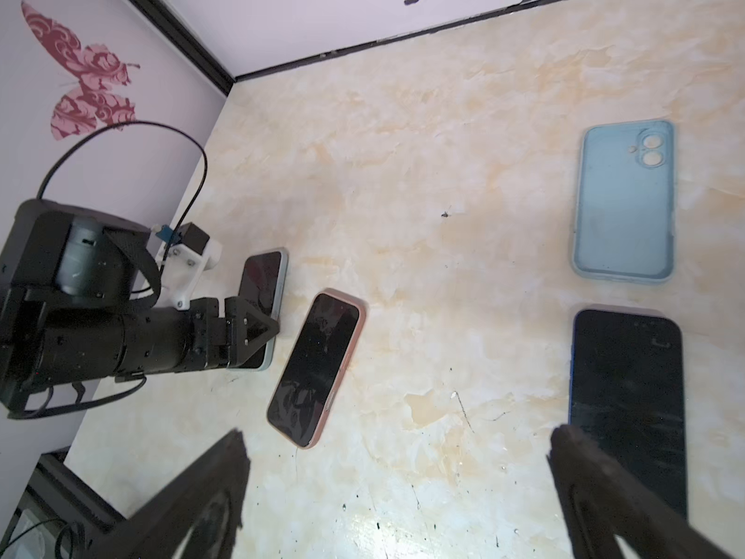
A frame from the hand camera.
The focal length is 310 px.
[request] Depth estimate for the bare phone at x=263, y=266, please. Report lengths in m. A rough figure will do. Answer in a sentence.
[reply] The bare phone at x=263, y=266 is at a depth of 0.43 m.
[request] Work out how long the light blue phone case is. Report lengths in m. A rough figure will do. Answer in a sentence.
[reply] The real-world length of the light blue phone case comes to approximately 0.15 m.
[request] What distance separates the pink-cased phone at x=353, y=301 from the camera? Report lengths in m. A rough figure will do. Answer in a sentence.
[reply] In camera coordinates, the pink-cased phone at x=353, y=301 has a depth of 0.37 m.
